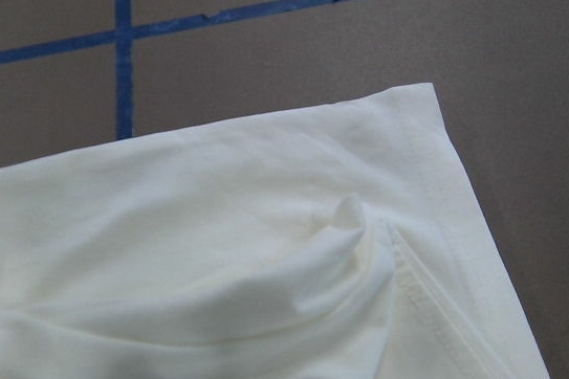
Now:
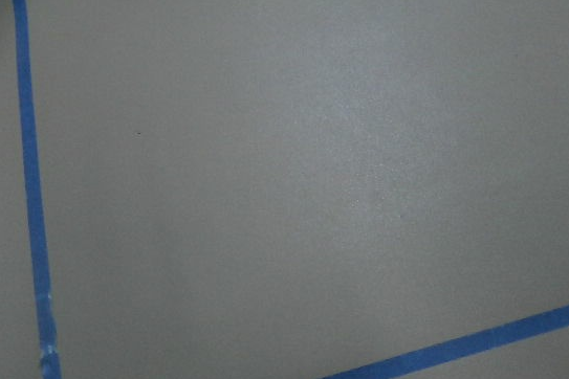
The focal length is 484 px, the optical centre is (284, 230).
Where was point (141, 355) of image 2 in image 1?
out of view
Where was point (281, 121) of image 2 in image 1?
out of view
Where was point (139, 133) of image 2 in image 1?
out of view
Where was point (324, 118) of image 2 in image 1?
out of view
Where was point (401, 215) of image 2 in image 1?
out of view
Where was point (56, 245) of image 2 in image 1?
out of view
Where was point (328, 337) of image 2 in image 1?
out of view
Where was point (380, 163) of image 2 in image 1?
out of view
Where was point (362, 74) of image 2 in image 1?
out of view
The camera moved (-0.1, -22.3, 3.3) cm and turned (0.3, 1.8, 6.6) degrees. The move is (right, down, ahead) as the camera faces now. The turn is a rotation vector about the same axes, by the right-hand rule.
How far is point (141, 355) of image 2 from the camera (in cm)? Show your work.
Match in image 1: out of view, so can't triangulate
Estimated depth ≈ 26.6 cm
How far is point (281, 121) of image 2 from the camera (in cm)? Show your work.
Match in image 1: out of view, so can't triangulate
Estimated depth ≈ 31.3 cm
